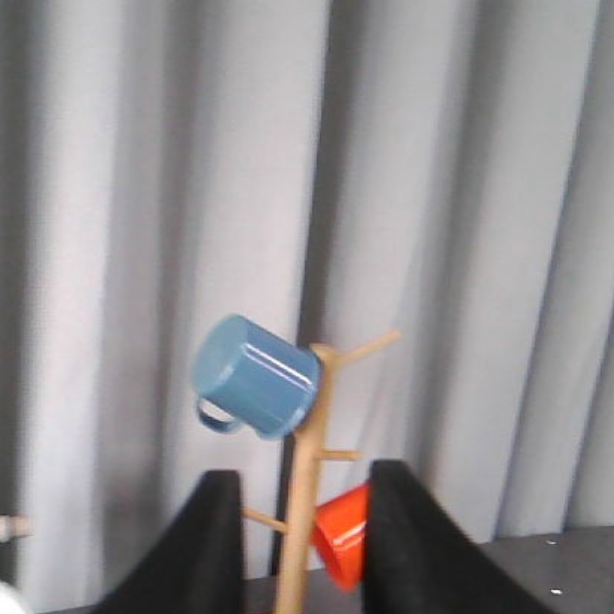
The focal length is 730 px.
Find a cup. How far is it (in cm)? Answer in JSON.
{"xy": [263, 380], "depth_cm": 50.3}
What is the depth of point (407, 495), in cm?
10.1
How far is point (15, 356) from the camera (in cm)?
60.7
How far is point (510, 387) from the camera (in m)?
0.806
